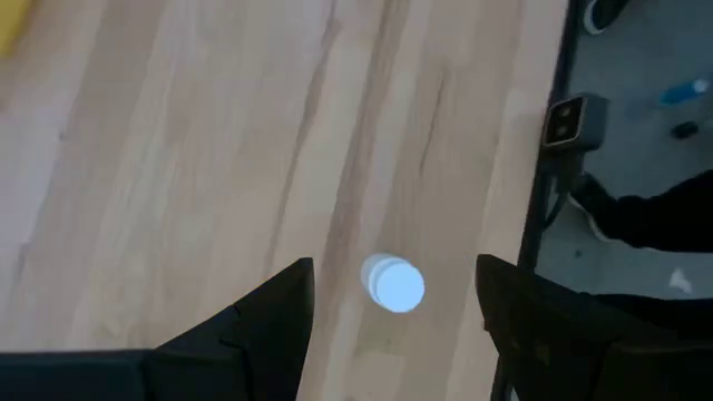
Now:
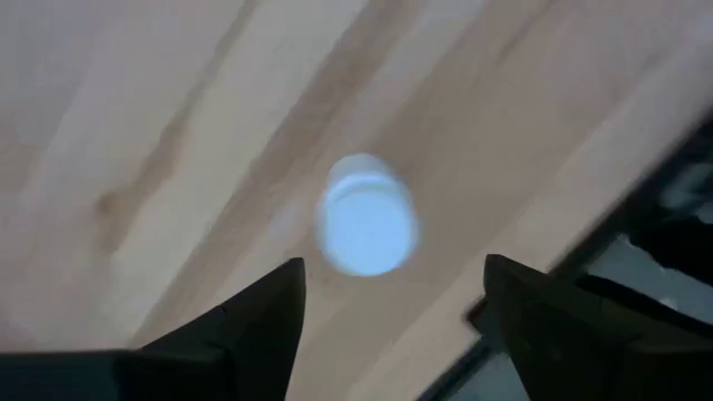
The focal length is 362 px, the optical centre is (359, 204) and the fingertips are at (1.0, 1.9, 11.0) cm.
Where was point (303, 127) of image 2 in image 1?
[335, 255]
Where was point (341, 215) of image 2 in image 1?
[381, 285]
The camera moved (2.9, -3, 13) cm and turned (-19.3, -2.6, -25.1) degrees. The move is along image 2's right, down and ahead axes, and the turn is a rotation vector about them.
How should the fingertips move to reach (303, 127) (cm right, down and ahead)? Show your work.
Match in image 1: (335, 255)
Lens distortion: small
Without the rotation = (335, 255) rotated by (19.3, 2.6, 25.1) degrees = (358, 124)
Disparity in x = 358 - 303 = 55 px
Pixels from centre = 358 - 359 = -1 px
Depth = (focal length * move right - pixels from centre * move ahead) / disparity = (362 * 2.9 - (-1) * 13) / 55 = (1049.8 - (-13)) / 55 = 1062.8 / 55 = 19.3 cm
Right of the camera = (x - centre x) * depth / focal length = (303 - 359) * 19.3 / 362 = -3.0 cm
Down from the camera = (y - centre y) * depth / focal length = (127 - 204) * 19.3 / 362 = -4.1 cm
Offset = (right, down, depth) - fingertips = (-3.0, -4.1, 19.3) - (1.0, 1.9, 11.0) = (-4.0, -6.0, 8.3) cm
Is that point where the fingertips would close? no
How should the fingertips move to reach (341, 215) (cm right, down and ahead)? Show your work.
Match in image 1: (381, 285)
Lens distortion: small
Without the rotation = (381, 285) rotated by (19.3, 2.6, 25.1) degrees = (387, 171)
Disparity in x = 387 - 341 = 46 px
Pixels from centre = 387 - 359 = 28 px
Depth = (focal length * move right - pixels from centre * move ahead) / disparity = (362 * 2.9 - 28 * 13) / 46 = (1049.8 - 364) / 46 = 685.8 / 46 = 14.9 cm
Right of the camera = (x - centre x) * depth / focal length = (341 - 359) * 14.9 / 362 = -0.7 cm
Down from the camera = (y - centre y) * depth / focal length = (215 - 204) * 14.9 / 362 = 0.5 cm
Offset = (right, down, depth) - fingertips = (-0.7, 0.5, 14.9) - (1.0, 1.9, 11.0) = (-1.7, -1.4, 3.9) cm
Is that point where the fingertips would close? no
